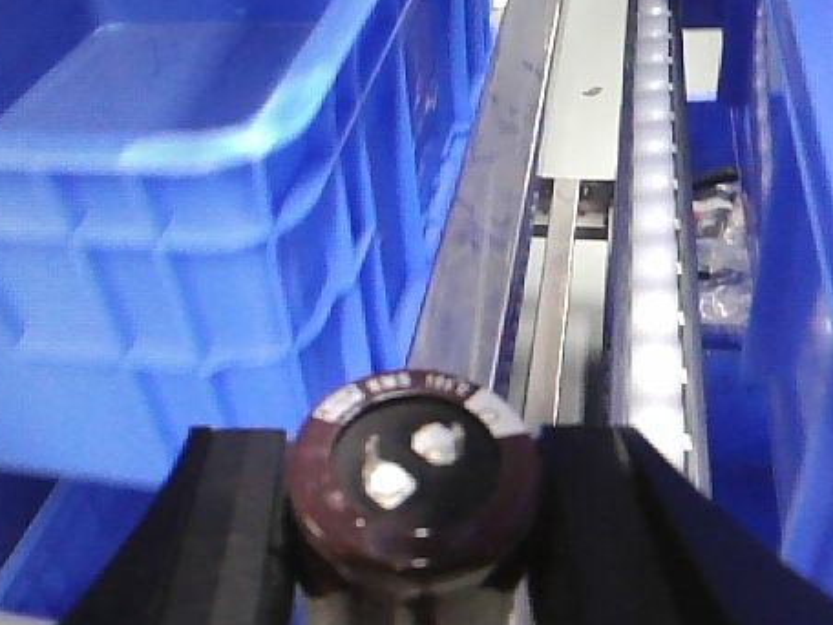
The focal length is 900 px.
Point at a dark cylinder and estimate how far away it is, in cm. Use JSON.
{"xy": [413, 465], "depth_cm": 9.7}
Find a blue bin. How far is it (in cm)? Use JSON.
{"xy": [152, 86], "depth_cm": 61.4}
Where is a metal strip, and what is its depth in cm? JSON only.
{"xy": [466, 333], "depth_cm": 39.9}
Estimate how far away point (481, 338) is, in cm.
39.6
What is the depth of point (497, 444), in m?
0.100
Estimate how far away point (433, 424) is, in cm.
10.2
